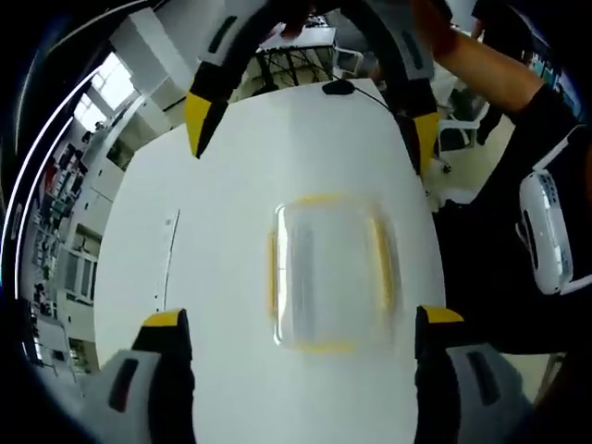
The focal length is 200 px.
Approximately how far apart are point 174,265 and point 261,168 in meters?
0.317

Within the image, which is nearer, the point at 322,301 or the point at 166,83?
the point at 322,301

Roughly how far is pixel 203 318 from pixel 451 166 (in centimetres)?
160.8

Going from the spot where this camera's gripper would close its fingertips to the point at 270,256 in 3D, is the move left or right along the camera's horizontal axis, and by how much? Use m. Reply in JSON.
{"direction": "left", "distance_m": 0.052}

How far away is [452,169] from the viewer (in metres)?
1.060

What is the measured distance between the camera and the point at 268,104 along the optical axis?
0.554 meters

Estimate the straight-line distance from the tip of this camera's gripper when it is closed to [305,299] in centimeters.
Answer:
19.6

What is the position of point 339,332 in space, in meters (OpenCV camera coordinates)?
(0.062, 0.176, 0.269)

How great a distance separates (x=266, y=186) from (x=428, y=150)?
0.343 meters

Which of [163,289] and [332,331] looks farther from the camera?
[163,289]

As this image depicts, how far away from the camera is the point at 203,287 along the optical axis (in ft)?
1.153

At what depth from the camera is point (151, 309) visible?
35.7 cm

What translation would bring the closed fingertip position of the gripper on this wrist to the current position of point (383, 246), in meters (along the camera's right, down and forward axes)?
(0.111, -0.017, 0.114)

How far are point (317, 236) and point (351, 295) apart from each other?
0.387 ft

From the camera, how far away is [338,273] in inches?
12.15

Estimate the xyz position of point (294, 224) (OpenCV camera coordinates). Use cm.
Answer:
(-1.2, 0.6, 36.2)

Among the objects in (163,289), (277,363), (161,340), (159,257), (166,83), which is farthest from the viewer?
(166,83)

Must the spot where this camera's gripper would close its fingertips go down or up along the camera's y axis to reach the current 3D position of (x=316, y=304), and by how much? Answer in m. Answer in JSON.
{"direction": "down", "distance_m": 0.085}

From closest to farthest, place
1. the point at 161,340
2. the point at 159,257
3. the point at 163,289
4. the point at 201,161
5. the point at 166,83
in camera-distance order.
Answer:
the point at 161,340
the point at 163,289
the point at 159,257
the point at 201,161
the point at 166,83

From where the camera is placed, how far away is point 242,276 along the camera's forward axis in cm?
34.4

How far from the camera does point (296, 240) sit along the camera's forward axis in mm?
348

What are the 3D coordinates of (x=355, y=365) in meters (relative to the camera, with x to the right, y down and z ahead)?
(0.087, 0.231, 0.239)

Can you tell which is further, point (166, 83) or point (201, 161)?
point (166, 83)

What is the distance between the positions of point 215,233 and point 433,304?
0.444m

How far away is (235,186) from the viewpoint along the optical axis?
1.426 ft

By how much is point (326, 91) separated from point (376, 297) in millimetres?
574

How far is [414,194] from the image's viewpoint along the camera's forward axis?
329 mm
